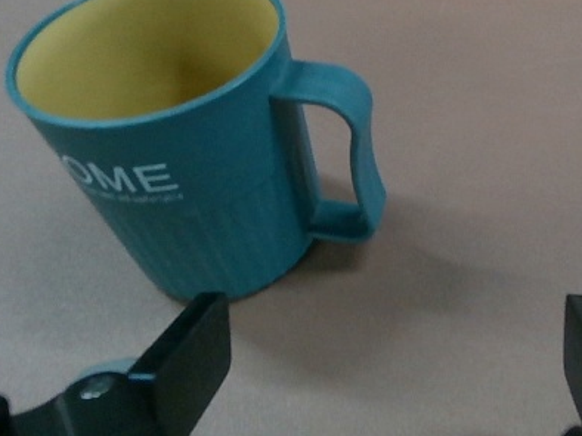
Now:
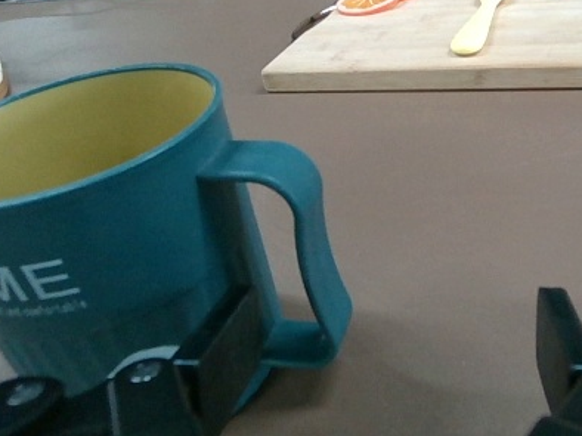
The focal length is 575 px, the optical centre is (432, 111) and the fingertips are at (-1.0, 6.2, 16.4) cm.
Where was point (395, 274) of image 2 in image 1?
[417, 163]
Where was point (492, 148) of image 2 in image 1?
[507, 45]
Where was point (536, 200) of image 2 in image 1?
[547, 103]
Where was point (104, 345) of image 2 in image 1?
[196, 226]
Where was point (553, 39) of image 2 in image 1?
out of view
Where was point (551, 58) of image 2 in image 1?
out of view
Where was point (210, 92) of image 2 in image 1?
[275, 14]
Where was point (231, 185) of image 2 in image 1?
[295, 102]
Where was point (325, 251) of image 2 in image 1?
[371, 157]
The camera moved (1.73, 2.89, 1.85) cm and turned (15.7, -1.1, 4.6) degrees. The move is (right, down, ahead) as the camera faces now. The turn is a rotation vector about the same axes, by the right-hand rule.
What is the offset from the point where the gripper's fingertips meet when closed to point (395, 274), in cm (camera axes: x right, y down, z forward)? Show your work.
In image 1: (417, 163)
Lens distortion: small
Without the rotation = (417, 163) rotated by (-15.7, 1.1, -4.6) degrees = (439, 331)
Disparity in y = 331 - 274 = 57 px
Pixels from centre = 331 - 111 = 220 px
Depth = (focal length * move down - pixels from centre * move ahead) / disparity = (575 * 2.89 - 220 * 1.85) / 57 = (1661.75 - 407) / 57 = 1254.75 / 57 = 22.0 cm
Right of the camera = (x - centre x) * depth / focal length = (395 - 432) * 22.0 / 575 = -1.4 cm
Down from the camera = (y - centre y) * depth / focal length = (274 - 111) * 22.0 / 575 = 6.2 cm
Offset = (right, down, depth) - fingertips = (-1.4, 6.2, 22.0) - (-1.0, 6.2, 16.4) = (-0.4, 0.0, 5.6) cm
Between the fingers? no
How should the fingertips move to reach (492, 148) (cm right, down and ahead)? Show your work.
In image 1: (507, 45)
Lens distortion: small
Without the rotation = (507, 45) rotated by (-15.7, 1.1, -4.6) degrees = (520, 197)
Disparity in y = 197 - 148 = 49 px
Pixels from centre = 197 - 111 = 86 px
Depth = (focal length * move down - pixels from centre * move ahead) / disparity = (575 * 2.89 - 86 * 1.85) / 49 = (1661.75 - 159.1) / 49 = 1502.65 / 49 = 30.7 cm
Right of the camera = (x - centre x) * depth / focal length = (492 - 432) * 30.7 / 575 = 3.2 cm
Down from the camera = (y - centre y) * depth / focal length = (148 - 111) * 30.7 / 575 = 2.0 cm
Offset = (right, down, depth) - fingertips = (3.2, 2.0, 30.7) - (-1.0, 6.2, 16.4) = (4.2, -4.2, 14.3) cm
Between the fingers? no
